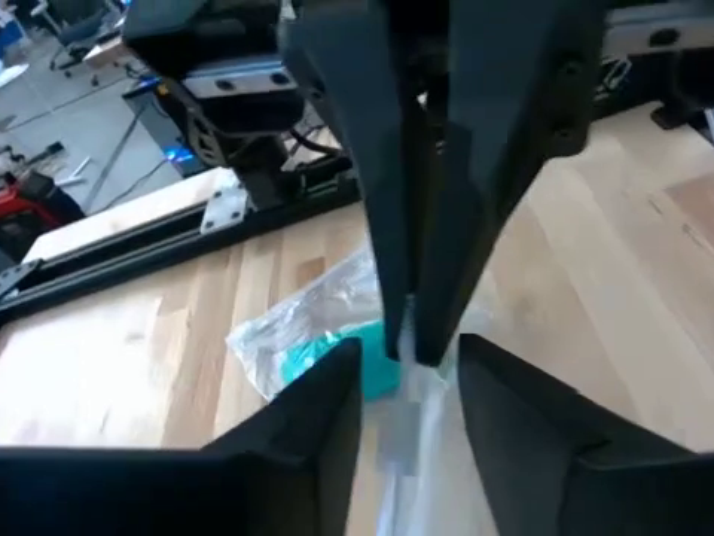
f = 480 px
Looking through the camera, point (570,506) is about 6.0 centimeters away.
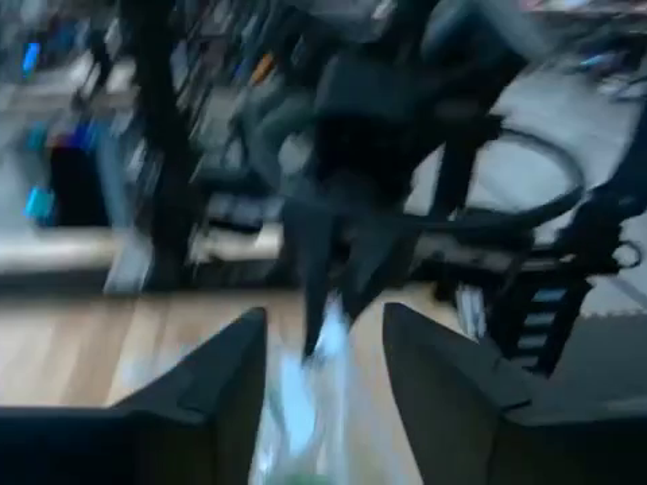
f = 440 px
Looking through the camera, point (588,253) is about 64.7 centimeters away.
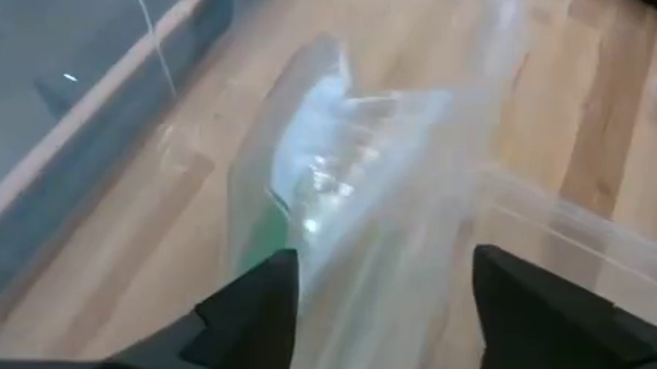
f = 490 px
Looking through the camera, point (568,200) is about 35.0 centimeters away.
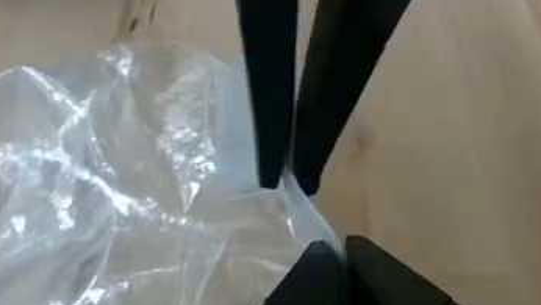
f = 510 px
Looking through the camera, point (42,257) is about 15.5 centimeters away.
